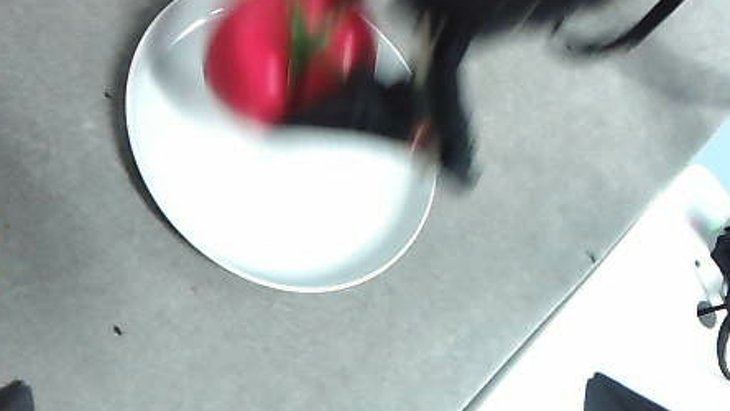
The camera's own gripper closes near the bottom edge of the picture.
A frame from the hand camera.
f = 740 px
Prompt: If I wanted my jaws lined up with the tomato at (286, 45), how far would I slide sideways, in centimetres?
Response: Left 1.1 centimetres

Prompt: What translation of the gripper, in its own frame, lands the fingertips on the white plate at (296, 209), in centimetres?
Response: Left 0.9 centimetres / down 7.0 centimetres / forward 28.5 centimetres

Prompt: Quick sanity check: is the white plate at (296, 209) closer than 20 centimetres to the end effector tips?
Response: No

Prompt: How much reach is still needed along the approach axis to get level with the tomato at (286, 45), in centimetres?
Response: 19.3 centimetres

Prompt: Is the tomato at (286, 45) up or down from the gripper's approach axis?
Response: Up

